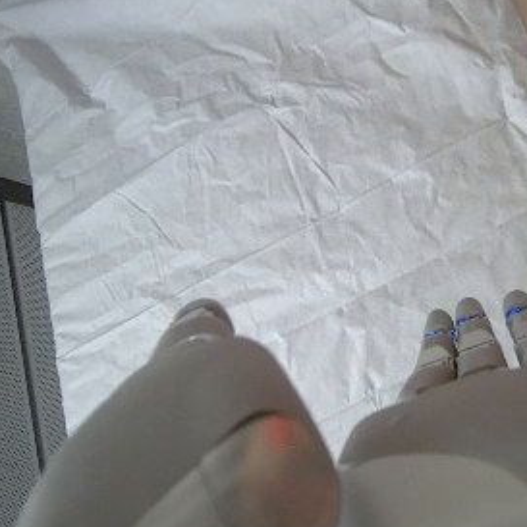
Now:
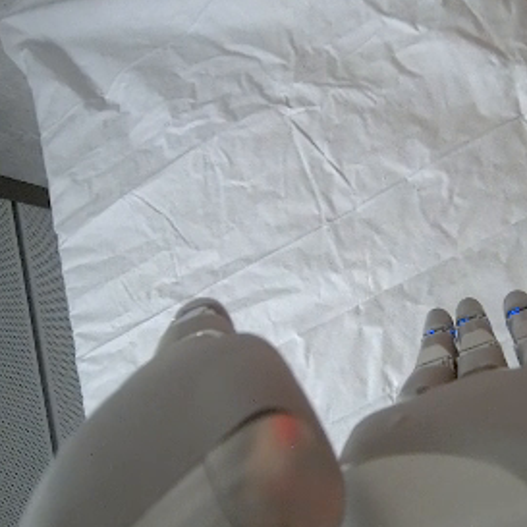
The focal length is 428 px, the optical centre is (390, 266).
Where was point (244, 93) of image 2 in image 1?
[229, 92]
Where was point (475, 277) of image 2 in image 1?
[458, 278]
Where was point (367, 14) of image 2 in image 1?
[354, 15]
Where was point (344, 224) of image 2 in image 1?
[328, 225]
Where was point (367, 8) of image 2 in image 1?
[354, 9]
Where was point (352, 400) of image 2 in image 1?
[334, 402]
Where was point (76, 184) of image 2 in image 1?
[59, 182]
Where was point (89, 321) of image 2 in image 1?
[70, 320]
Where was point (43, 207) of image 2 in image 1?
[29, 205]
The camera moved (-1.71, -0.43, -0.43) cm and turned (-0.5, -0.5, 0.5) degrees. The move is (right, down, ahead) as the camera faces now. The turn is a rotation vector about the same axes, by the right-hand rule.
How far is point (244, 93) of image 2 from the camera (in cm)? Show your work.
In image 1: (229, 92)
Lens distortion: small, but non-square pixels can throw off triangulation
Depth by eye: about 66.8 cm
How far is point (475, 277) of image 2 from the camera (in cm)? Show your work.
In image 1: (458, 278)
Lens distortion: small
Corrected for the turn = (458, 278) rotated by (0.5, 0.5, -0.5) degrees = (462, 274)
Shift in x = 462 - 475 = -13 px
Pixels from centre = 462 - 390 = 72 px
Depth = (focal length * move right - pixels from centre * move ahead) / shift = (428 * (-1.71) - 72 * (-0.43)) / (-13) = (-731.88 - (-30.96)) / (-13) = -700.92 / (-13) = 53.9 cm
